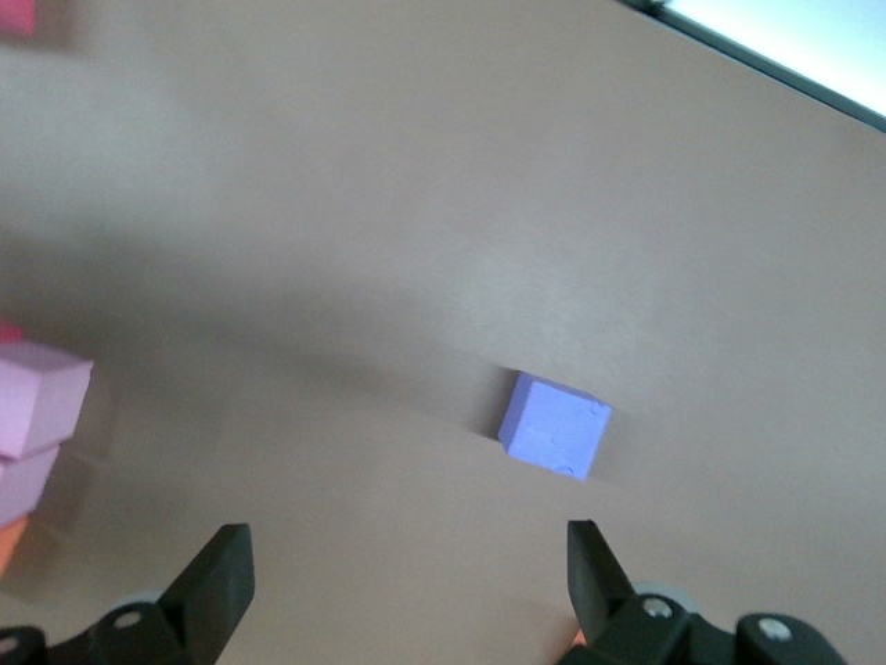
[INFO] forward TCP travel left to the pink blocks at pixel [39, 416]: 22 cm
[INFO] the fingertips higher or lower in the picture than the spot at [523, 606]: Higher
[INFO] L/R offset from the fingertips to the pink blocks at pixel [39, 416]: Left: 28 cm
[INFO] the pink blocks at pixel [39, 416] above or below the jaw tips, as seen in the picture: Above
